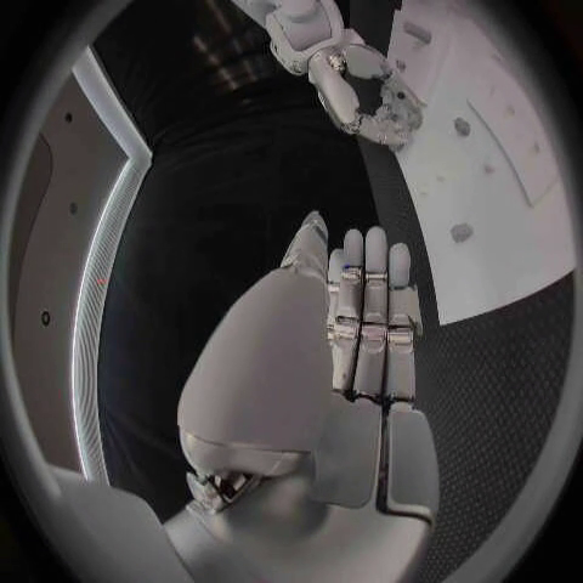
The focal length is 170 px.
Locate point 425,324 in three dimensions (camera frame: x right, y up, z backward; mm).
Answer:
(198, -39, -200)

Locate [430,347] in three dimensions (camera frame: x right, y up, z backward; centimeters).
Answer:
(19.8, -6.5, -18.6)

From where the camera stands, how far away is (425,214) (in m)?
0.183

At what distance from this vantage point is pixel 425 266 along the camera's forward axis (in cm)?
19.8

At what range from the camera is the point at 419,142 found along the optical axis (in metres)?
0.162

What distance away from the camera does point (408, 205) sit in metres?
0.226

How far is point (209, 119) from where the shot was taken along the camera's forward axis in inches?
40.07

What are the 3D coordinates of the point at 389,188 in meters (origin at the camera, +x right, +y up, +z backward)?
(0.198, 0.173, -0.285)

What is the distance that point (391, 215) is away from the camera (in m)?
0.291

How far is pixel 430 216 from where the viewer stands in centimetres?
17.3

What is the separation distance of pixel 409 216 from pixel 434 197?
72 millimetres

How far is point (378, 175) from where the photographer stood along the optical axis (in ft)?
1.069

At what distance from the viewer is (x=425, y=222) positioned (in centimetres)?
18.5
